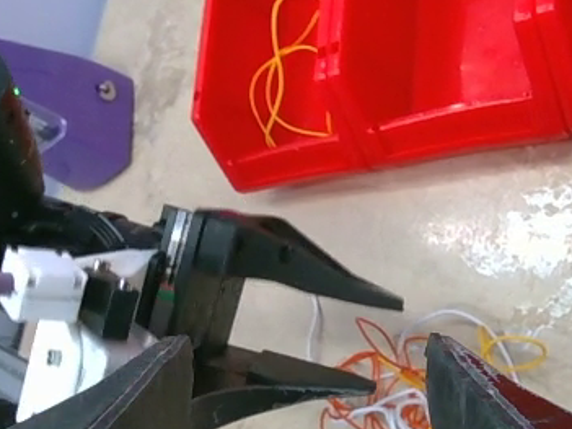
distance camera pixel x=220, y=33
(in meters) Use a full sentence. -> The camera sees pixel x=220, y=33 at a depth of 0.476 m.
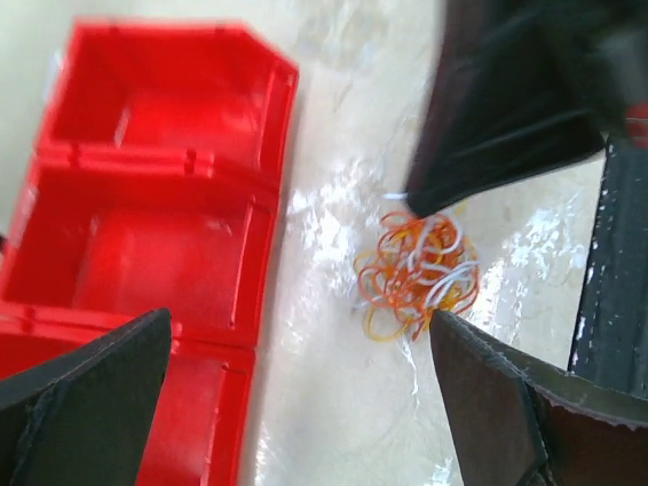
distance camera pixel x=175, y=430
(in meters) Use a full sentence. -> The camera sees pixel x=175, y=430 at a depth of 0.339 m.
